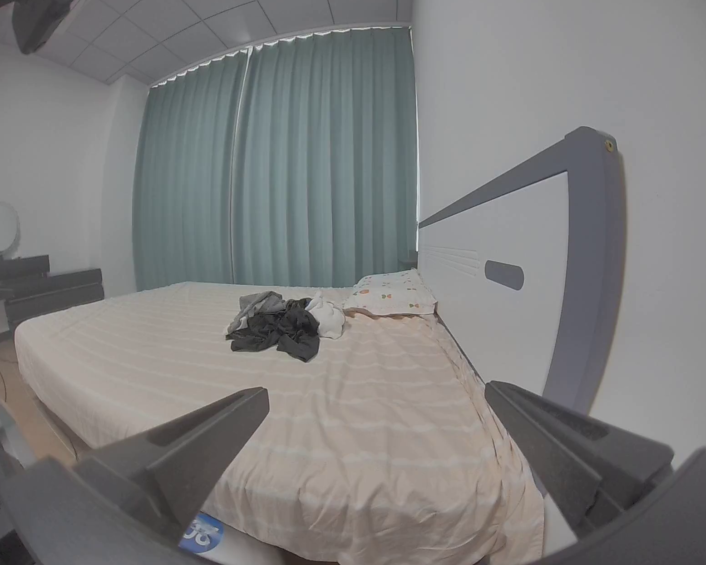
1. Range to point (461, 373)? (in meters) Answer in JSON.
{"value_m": 0.52}
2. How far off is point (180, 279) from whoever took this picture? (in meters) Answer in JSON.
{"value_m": 2.31}
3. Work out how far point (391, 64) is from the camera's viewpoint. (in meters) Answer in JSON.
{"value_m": 1.64}
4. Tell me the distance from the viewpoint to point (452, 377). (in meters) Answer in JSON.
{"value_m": 0.53}
